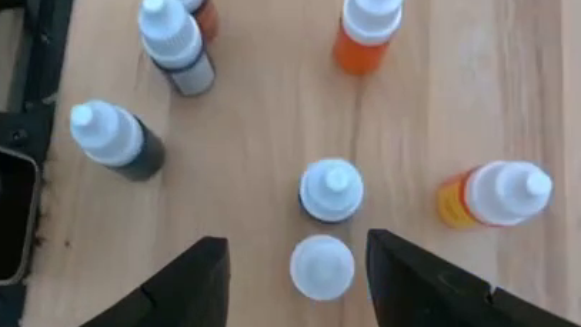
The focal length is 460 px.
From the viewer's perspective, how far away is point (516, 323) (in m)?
0.07

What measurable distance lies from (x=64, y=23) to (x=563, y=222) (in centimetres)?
19.4

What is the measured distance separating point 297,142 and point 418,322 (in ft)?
0.31

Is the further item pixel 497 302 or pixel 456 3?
pixel 456 3

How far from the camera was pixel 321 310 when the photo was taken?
0.15m

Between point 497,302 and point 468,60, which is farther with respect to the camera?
point 468,60

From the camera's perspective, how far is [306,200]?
12.8 cm

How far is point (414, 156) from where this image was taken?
0.542 feet

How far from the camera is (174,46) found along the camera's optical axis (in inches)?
5.31

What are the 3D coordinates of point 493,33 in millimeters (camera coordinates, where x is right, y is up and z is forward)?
(73, 47, 174)

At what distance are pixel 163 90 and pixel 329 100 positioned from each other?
6.1 cm

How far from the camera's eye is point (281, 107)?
168mm

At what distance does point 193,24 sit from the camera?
0.455 feet

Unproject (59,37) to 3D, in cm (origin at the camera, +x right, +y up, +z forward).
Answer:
(-9.0, 4.9, 17.4)

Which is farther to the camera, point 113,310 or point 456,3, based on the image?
point 456,3

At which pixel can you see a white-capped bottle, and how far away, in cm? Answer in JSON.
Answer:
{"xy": [320, 267], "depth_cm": 12.1}

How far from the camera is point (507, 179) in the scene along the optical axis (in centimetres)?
12.2

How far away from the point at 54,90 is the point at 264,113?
0.08m
